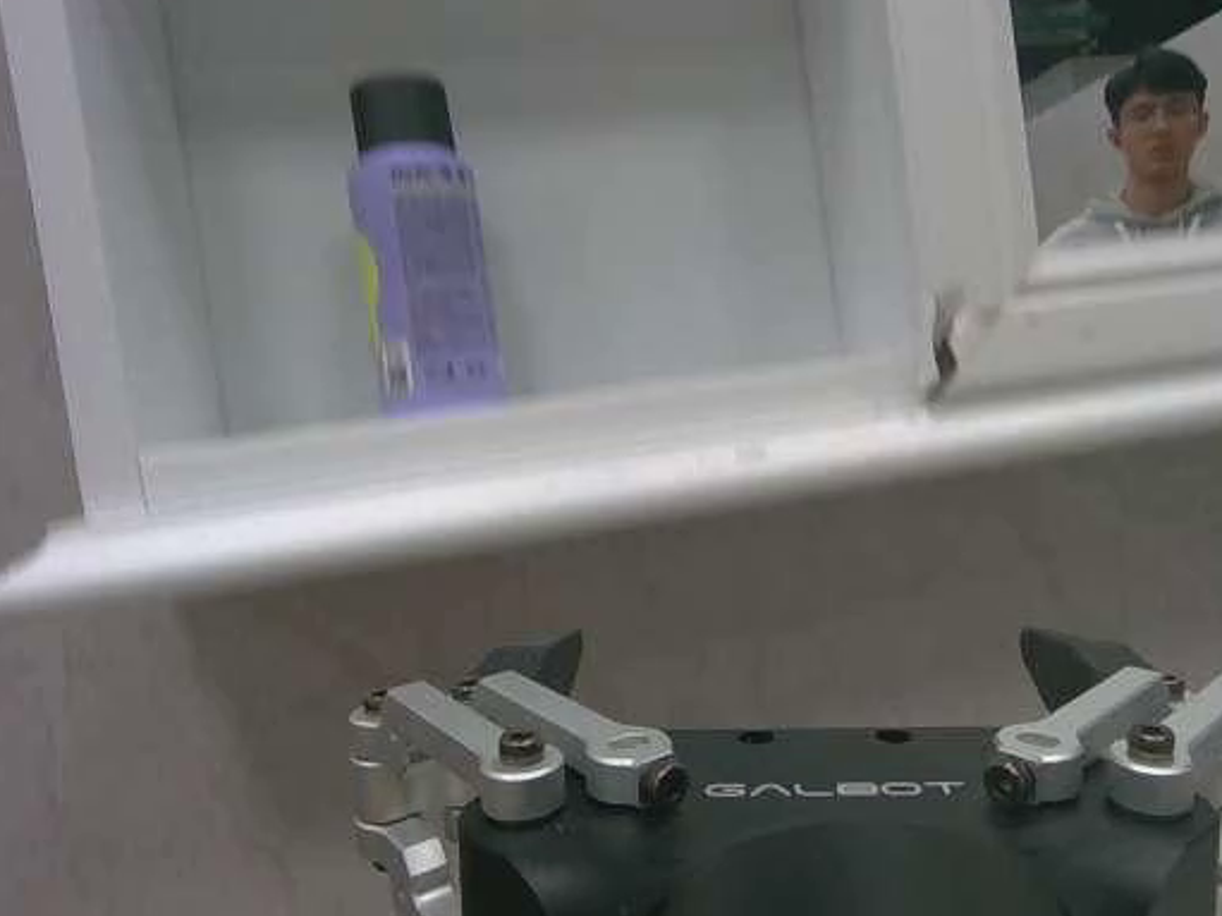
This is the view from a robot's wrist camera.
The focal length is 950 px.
<question>Looking at the picture, what's the actual width of the black cap? Use cm. Digits only.</question>
<answer>3.2</answer>
<question>How far is the white cabinet from me, looking through this camera? Use cm. Digits only.</question>
<answer>30.4</answer>
<question>Depth to the black cap, please. Use cm. Digits only.</question>
<answer>33.1</answer>
